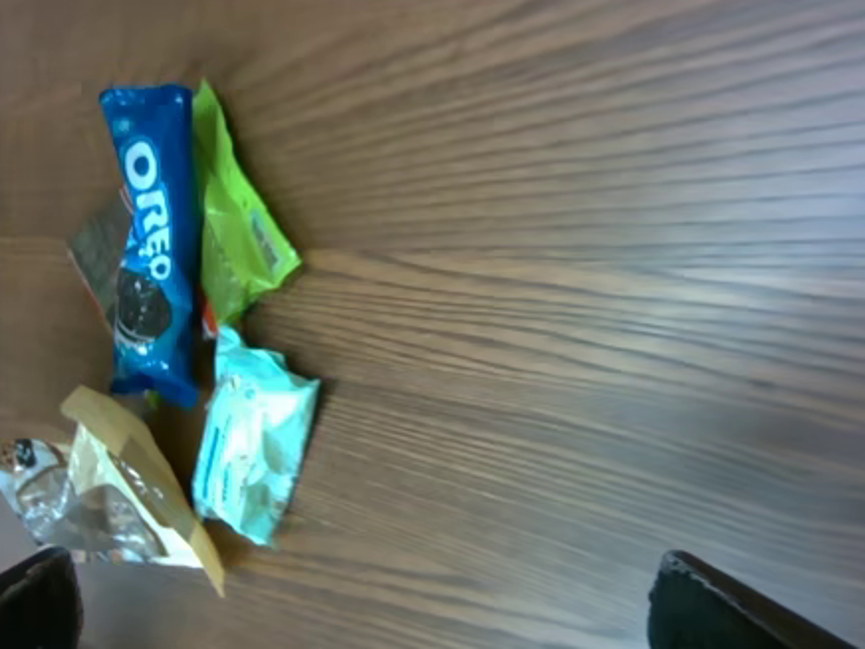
The gripper is lined up with the blue wrapper at <149, 112> once it moves 12.5 centimeters left and 4.1 centimeters up.
The side-to-side move that centers the gripper on the packet at <258, 421> is 6.1 centimeters left.
The forward offset of the packet at <258, 421> from the gripper's fingertips along the gripper's pointing direction is 25.2 centimeters.
